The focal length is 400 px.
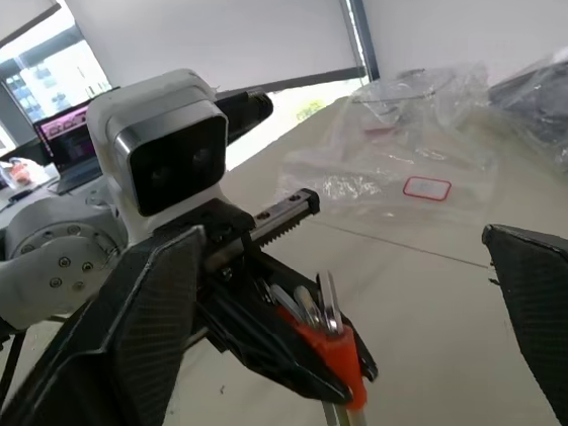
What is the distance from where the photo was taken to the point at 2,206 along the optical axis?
1.284 metres

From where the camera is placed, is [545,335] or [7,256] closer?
[545,335]

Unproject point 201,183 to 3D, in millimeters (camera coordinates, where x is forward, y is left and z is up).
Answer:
(162, 32, 12)

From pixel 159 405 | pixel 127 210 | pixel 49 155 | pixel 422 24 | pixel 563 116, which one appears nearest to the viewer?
pixel 159 405

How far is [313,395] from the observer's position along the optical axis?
0.397 feet

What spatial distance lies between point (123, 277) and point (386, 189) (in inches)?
16.78

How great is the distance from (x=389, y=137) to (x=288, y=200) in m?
0.420

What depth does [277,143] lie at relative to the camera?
0.798m

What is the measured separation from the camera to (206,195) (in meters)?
0.174

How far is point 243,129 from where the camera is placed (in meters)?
0.182

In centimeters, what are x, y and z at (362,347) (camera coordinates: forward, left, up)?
(12.9, -2.6, -4.4)

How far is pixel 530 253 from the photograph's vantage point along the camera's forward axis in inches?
3.25

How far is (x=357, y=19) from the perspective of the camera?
978 mm

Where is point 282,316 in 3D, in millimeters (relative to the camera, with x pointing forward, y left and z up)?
(140, 0, -36)

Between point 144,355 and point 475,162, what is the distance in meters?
0.469

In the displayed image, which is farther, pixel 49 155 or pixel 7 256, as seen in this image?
pixel 49 155

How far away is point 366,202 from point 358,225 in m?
0.037

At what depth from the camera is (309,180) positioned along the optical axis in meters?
0.555

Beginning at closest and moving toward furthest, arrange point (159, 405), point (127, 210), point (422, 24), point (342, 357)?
point (159, 405) → point (342, 357) → point (127, 210) → point (422, 24)

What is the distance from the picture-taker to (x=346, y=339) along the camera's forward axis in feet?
0.401

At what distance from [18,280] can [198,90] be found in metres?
0.132

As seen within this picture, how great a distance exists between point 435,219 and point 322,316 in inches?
12.07

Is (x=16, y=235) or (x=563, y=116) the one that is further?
(x=563, y=116)
